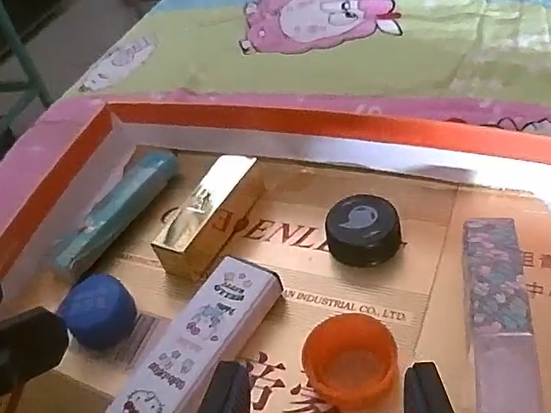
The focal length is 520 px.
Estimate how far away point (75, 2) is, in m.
2.324
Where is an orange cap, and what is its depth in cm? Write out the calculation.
Position in the image: (351, 352)
Edges: (347, 313), (352, 412)
Apparent size = sqrt((352 - 347)^2 + (412 - 313)^2) = 99 px
True size ≈ 3.3 cm
Depth = focal length * true size / apparent size = 520 * 3.3 / 99 = 17.3 cm
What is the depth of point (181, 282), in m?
0.210
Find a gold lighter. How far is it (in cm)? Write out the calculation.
Position in the image: (210, 217)
Edges: (187, 197), (233, 234)
Apparent size = sqrt((233 - 187)^2 + (234 - 197)^2) = 59 px
True size ≈ 2.5 cm
Depth = focal length * true size / apparent size = 520 * 2.5 / 59 = 22.0 cm
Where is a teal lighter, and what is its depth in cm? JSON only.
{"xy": [112, 217], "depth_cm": 22.6}
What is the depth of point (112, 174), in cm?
26.8
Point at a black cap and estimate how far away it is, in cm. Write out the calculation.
Position in the image: (364, 229)
Edges: (325, 234), (400, 226)
Apparent size = sqrt((400 - 325)^2 + (234 - 226)^2) = 75 px
True size ≈ 2.9 cm
Depth = focal length * true size / apparent size = 520 * 2.9 / 75 = 20.1 cm
